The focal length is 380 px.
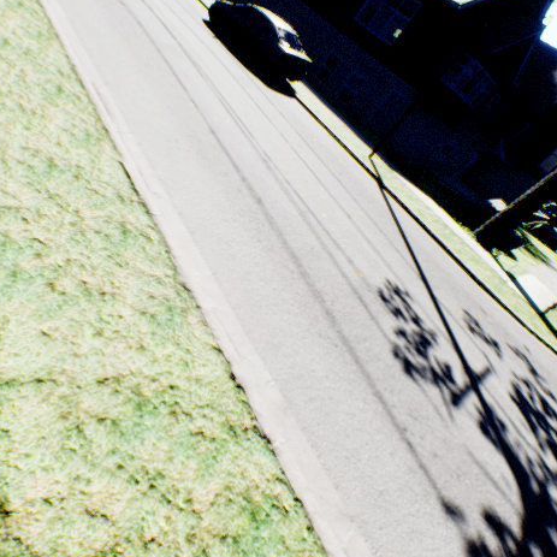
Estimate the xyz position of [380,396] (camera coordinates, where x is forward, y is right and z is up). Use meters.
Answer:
(4.75, 1.17, -1.34)

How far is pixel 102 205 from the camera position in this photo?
12.6ft

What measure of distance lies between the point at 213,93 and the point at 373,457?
8.11 meters

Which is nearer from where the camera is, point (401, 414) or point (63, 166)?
point (63, 166)

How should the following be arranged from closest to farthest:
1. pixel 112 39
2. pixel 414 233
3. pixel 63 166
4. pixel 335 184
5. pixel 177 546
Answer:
pixel 177 546 → pixel 63 166 → pixel 112 39 → pixel 335 184 → pixel 414 233

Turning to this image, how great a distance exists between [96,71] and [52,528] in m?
6.50

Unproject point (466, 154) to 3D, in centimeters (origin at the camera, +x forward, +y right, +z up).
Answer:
(3037, 1457, 981)

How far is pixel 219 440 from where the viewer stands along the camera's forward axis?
299 centimetres

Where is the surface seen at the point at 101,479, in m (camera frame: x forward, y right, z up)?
(2.36, -1.06, -1.18)

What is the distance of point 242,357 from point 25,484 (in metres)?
2.02

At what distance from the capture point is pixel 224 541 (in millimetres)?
2578

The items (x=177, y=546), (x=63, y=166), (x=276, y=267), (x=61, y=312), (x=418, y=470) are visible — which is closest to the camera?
(x=177, y=546)

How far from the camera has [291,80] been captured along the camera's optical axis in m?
13.7

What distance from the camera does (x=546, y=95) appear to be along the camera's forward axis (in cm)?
2734

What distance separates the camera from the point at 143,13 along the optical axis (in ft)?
32.6

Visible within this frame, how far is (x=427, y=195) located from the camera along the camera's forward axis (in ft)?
49.5

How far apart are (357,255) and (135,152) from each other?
4206 millimetres

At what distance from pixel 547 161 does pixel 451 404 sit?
38489 mm

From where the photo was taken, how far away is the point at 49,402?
2.42m

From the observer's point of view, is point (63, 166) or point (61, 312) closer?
point (61, 312)

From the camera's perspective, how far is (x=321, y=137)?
11847 mm

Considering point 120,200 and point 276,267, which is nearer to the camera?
point 120,200

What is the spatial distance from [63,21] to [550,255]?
86.3ft
